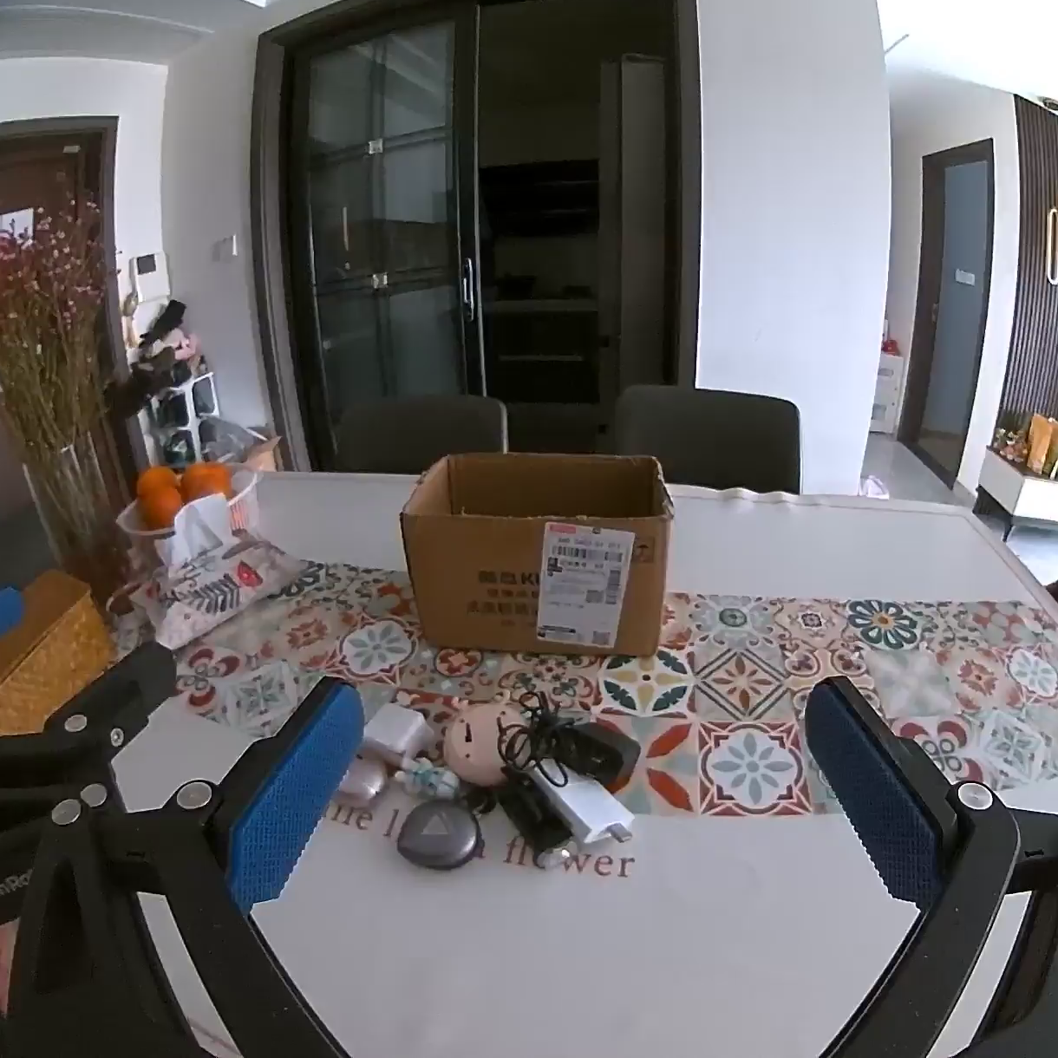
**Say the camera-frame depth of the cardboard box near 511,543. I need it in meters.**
About 0.451 m.

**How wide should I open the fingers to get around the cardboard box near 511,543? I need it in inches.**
About 9.1 in.

